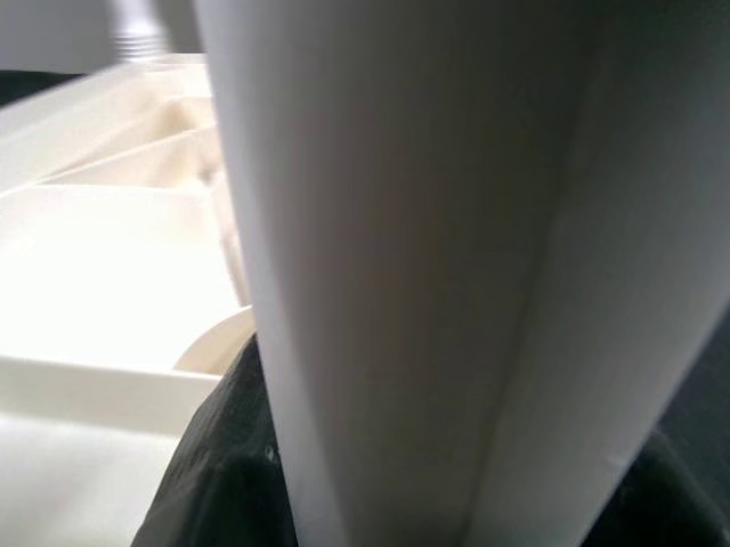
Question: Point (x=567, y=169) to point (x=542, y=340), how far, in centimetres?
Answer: 2.0 centimetres

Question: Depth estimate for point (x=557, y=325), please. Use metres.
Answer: 0.052 metres

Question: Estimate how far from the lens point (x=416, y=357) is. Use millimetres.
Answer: 55 millimetres

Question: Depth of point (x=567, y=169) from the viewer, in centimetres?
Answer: 4.5 centimetres

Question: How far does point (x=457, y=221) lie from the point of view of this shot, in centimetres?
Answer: 4.7 centimetres

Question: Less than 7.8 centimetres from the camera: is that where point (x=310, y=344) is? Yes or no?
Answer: Yes

